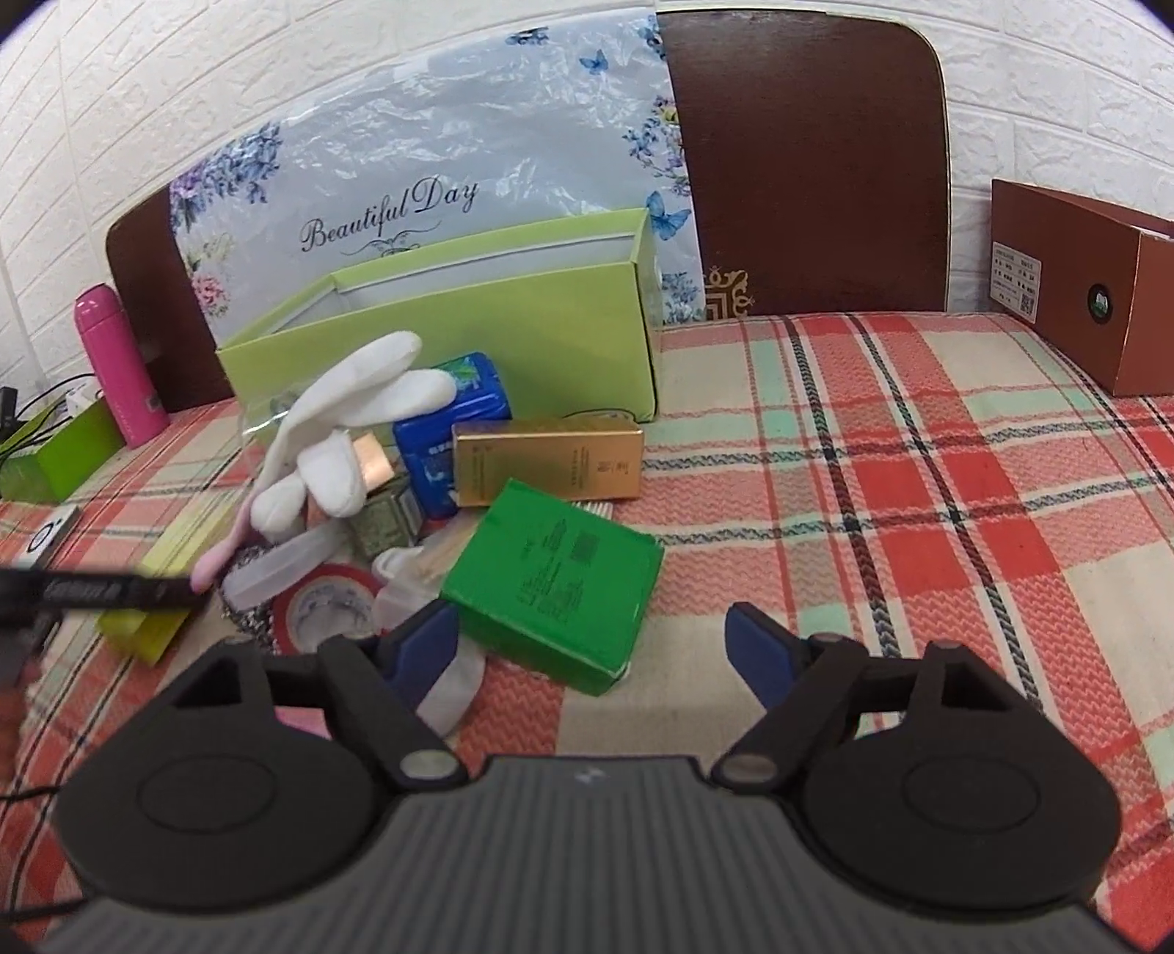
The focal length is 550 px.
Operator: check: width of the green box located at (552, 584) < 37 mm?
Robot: No.
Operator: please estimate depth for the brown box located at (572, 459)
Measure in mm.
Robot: 230 mm.
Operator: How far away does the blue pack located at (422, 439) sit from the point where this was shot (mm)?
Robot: 232 mm.
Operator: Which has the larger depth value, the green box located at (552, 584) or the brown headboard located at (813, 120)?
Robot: The brown headboard.
